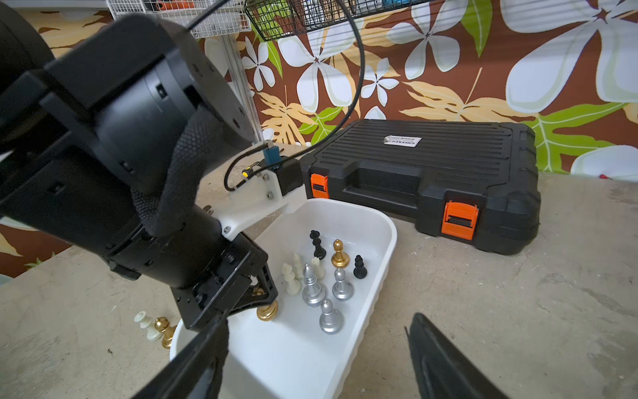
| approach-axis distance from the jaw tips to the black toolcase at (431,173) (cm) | 24 |
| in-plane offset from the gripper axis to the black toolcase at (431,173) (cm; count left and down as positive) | -16, 3 |
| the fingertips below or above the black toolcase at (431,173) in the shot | below |
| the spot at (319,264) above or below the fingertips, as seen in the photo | above |
